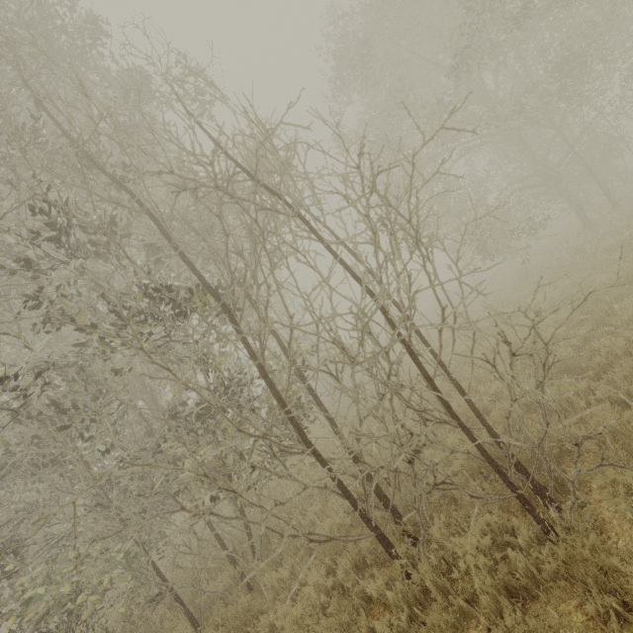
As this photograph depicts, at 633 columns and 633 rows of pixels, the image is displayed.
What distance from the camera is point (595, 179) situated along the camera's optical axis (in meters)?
13.6

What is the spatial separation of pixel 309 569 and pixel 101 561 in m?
3.45

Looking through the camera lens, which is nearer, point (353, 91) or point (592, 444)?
point (592, 444)

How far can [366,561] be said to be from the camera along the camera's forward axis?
5262 mm

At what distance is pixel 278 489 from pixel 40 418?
645 centimetres

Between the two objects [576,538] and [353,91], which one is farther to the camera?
[353,91]

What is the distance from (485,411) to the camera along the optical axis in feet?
22.6

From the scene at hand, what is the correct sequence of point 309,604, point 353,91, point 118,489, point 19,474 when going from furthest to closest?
1. point 353,91
2. point 118,489
3. point 19,474
4. point 309,604

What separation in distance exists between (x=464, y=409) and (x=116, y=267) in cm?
785

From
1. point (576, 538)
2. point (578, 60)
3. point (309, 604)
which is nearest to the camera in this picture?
point (576, 538)

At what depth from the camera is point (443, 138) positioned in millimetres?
12672

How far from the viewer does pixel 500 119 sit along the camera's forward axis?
14898 mm

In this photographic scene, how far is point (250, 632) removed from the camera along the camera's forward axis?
16.8 feet

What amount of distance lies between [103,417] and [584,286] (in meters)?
12.3

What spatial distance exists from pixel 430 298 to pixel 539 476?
28603 millimetres

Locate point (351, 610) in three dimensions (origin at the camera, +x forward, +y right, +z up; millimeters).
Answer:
(4254, 472, -3955)

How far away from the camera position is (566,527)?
352cm

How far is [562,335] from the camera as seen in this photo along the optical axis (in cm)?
733

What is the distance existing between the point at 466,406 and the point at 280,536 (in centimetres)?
461

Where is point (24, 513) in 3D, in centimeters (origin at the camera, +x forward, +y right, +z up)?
(641, -592, -400)

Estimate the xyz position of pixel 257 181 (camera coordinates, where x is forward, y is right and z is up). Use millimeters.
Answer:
(4496, -836, 1918)

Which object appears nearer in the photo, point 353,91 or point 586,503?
point 586,503

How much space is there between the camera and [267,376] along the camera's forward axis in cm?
464
